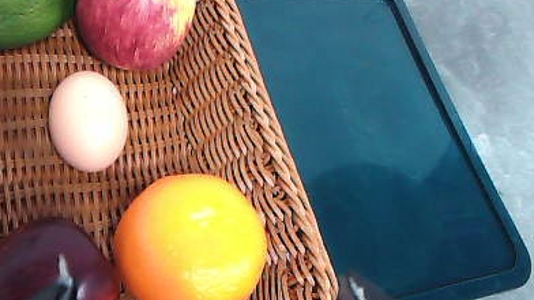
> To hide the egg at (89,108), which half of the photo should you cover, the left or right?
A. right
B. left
B
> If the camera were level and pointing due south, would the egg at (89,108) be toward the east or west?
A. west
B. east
B
